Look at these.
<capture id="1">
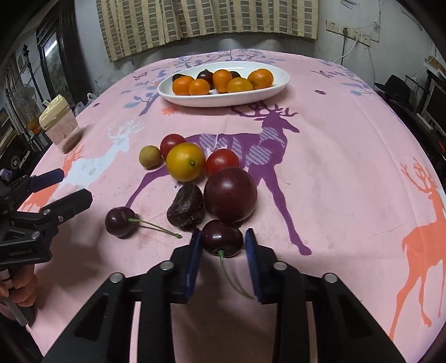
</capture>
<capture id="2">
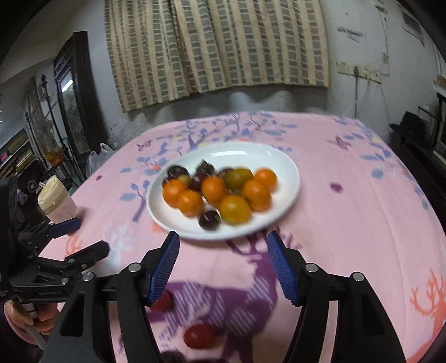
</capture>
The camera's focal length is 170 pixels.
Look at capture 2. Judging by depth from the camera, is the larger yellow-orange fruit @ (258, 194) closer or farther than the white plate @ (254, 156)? closer
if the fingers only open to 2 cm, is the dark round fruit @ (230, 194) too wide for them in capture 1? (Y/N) Y
